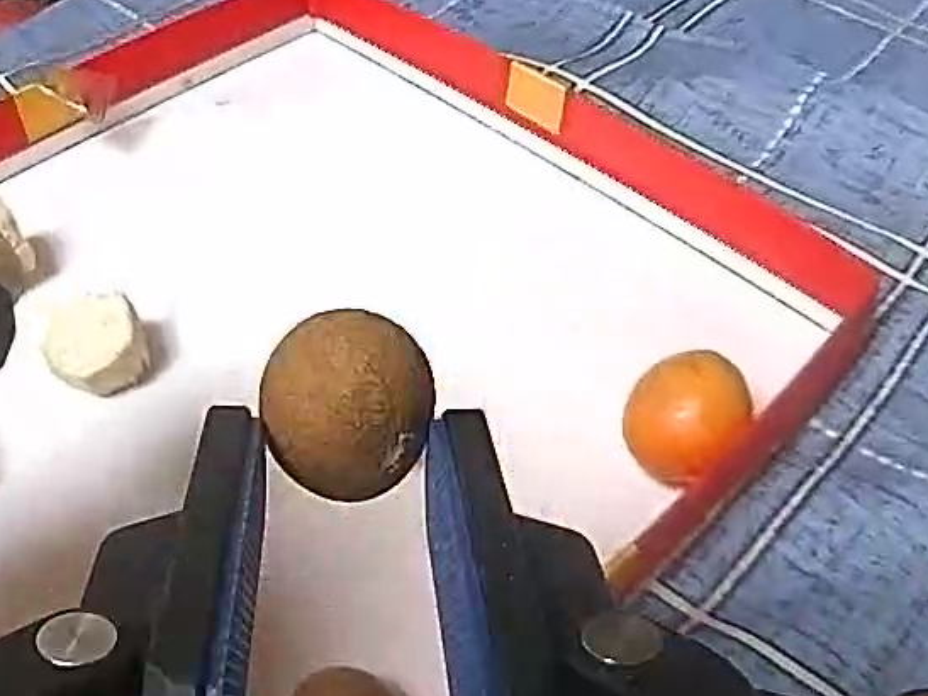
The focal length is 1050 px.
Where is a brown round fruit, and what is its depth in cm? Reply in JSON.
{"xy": [346, 392], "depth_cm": 11.5}
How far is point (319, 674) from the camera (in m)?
0.197
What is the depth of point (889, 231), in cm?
30.3
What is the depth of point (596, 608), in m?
0.082
